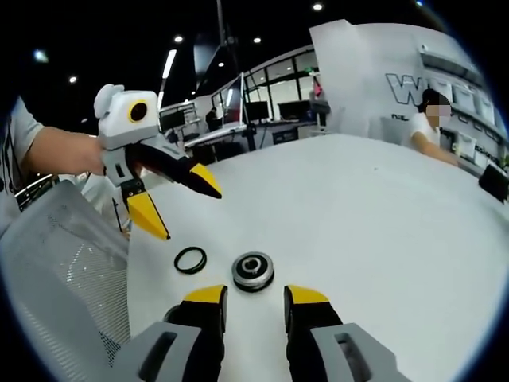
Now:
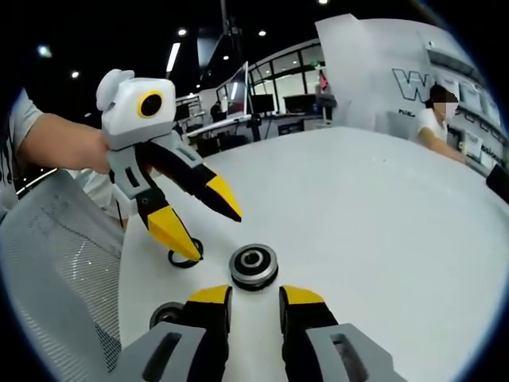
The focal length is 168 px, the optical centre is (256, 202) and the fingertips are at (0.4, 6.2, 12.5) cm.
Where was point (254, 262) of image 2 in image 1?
[253, 267]
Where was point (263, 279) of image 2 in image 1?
[262, 282]
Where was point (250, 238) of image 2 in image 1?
[248, 246]
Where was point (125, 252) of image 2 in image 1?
[130, 260]
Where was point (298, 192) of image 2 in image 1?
[293, 202]
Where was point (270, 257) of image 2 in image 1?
[267, 263]
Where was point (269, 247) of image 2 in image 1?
[266, 255]
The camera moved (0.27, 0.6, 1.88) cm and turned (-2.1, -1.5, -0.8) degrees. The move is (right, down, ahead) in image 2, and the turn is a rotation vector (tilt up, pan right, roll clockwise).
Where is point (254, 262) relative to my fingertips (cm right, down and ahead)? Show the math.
In image 1: (253, 267)
Lens distortion: small
Corrected for the turn = (253, 267) rotated by (2.1, 1.5, 0.8) degrees = (257, 260)
Parallax in x = 257 - 254 = 3 px, too small to triangulate
Depth by eye: about 13.1 cm
Right of the camera: about -0.2 cm
Down from the camera: about 4.9 cm
From the fingertips = (right, down, depth) - fingertips = (-0.2, 4.9, 13.1) - (0.4, 6.2, 12.5) = (-0.6, -1.3, 0.6) cm
Between the fingers? maybe
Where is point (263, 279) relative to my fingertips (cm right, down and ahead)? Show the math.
In image 1: (262, 282)
Lens distortion: small
Corrected for the turn = (262, 282) rotated by (2.1, 1.5, 0.8) degrees = (265, 275)
Parallax in y = 275 - 279 = -4 px, too small to triangulate
Depth by eye: about 12.2 cm
Right of the camera: about 0.6 cm
Down from the camera: about 6.0 cm
From the fingertips = (right, down, depth) - fingertips = (0.6, 6.0, 12.2) - (0.4, 6.2, 12.5) = (0.2, -0.2, -0.3) cm
Between the fingers? yes
